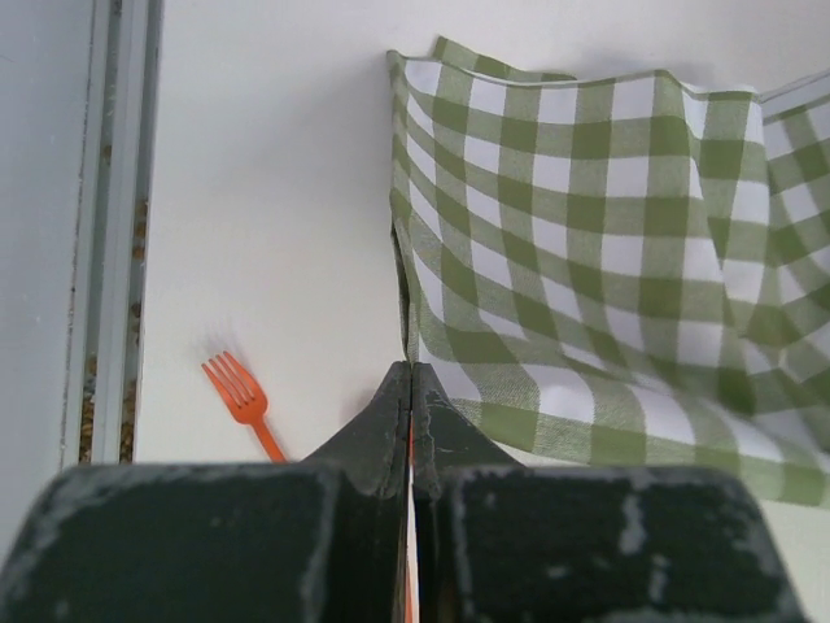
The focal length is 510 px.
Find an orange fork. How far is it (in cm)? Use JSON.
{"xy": [247, 401], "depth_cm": 31.6}
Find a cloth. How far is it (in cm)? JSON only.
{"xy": [612, 243], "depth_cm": 34.8}
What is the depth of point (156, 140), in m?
0.33
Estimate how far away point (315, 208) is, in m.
0.33
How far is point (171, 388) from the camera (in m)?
0.32
